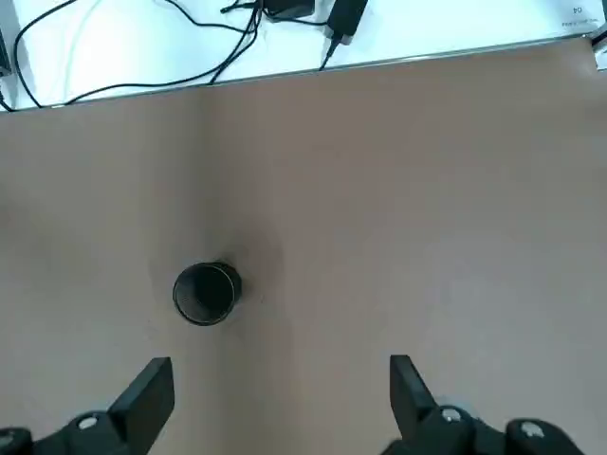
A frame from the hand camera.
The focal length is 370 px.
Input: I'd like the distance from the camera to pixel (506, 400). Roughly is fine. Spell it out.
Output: sixty-two centimetres
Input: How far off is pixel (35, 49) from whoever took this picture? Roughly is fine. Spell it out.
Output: sixty-four centimetres
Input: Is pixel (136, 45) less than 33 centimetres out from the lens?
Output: nope
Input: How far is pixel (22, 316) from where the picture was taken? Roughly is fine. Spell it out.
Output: sixty-one centimetres
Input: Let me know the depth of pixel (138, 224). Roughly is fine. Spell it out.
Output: sixty-two centimetres
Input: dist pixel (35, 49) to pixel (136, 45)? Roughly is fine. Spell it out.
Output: seventeen centimetres
